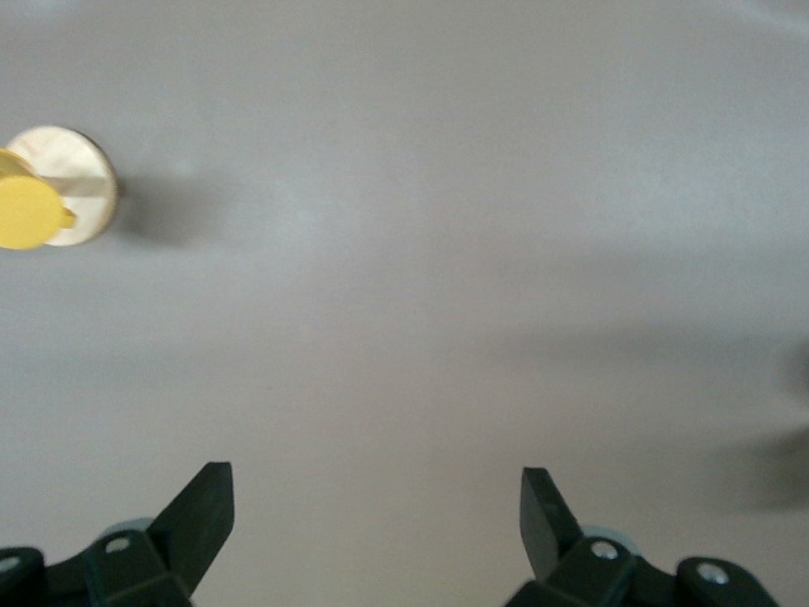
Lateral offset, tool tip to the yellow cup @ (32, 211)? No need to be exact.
left: 12 inches
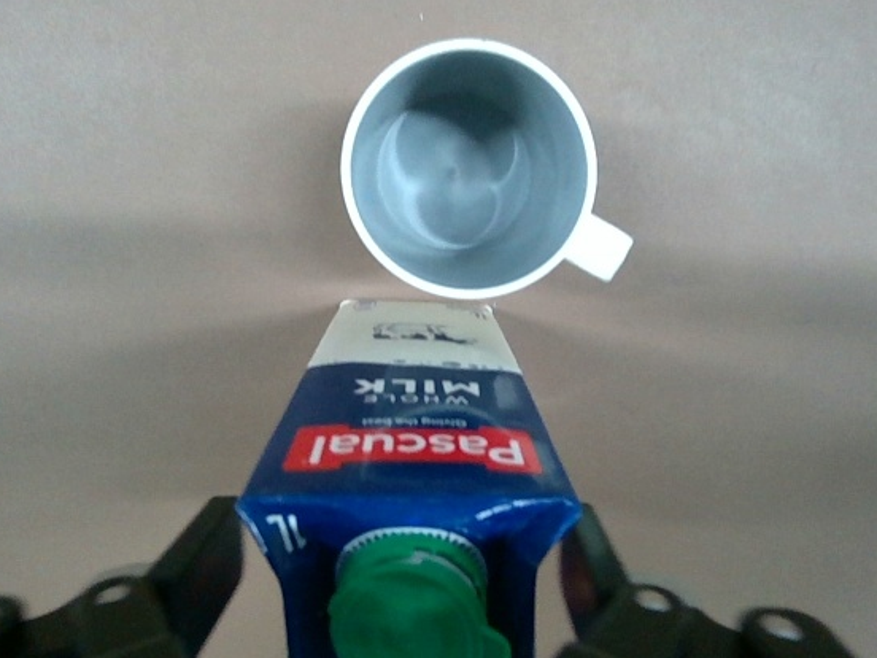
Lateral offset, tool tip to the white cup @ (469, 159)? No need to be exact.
right: 1 inch
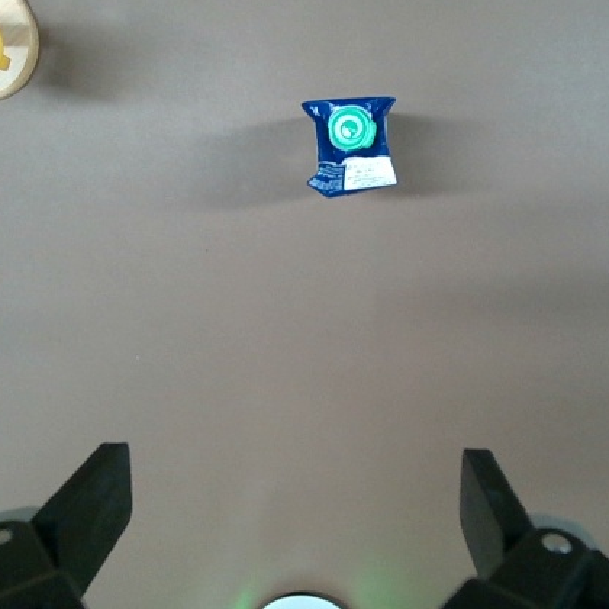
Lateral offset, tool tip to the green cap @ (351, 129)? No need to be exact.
right: 1 inch
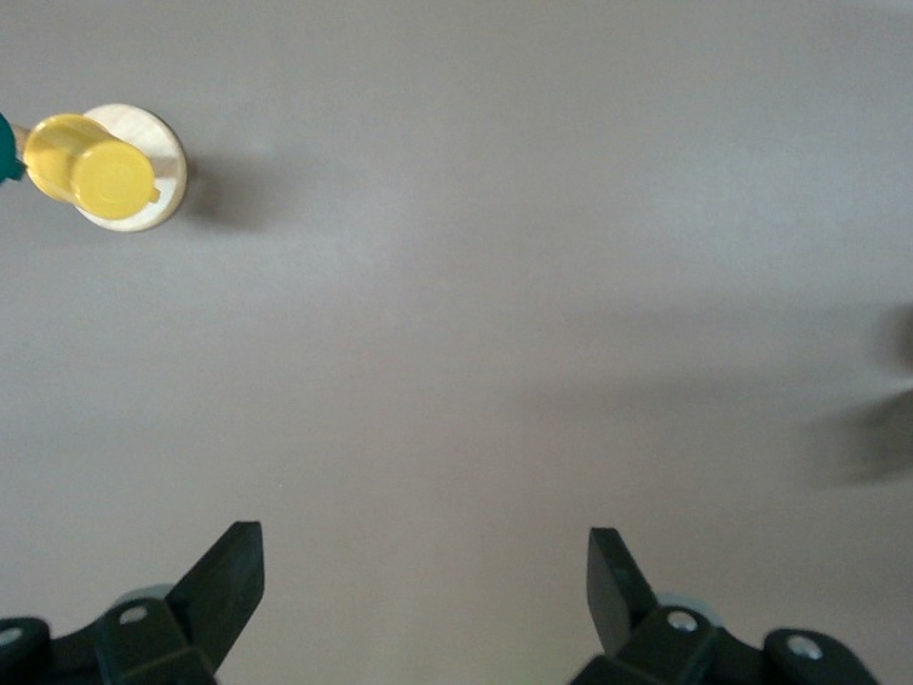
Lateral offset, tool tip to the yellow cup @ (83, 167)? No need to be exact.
left: 11 inches
